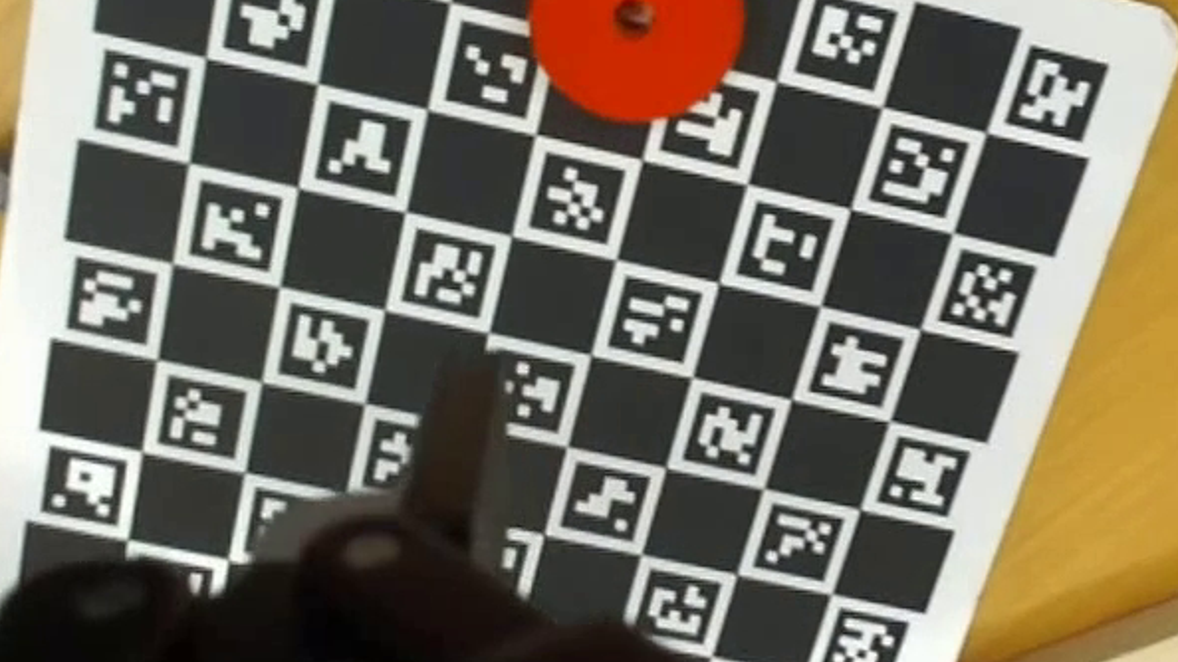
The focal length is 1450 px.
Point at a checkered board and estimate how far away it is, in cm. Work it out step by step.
Location: (774, 278)
Endpoints: (13, 199), (1073, 335)
Size in pixels = √((1073 - 13)² + (335 - 199)²) = 1069 px
Physical size ≈ 19.9 cm
Depth = focal length · physical size / size in pixels = 1450 · 19.9 / 1069 = 27.0 cm
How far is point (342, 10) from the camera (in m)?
0.256
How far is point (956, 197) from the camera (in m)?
0.270
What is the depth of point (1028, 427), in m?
0.285
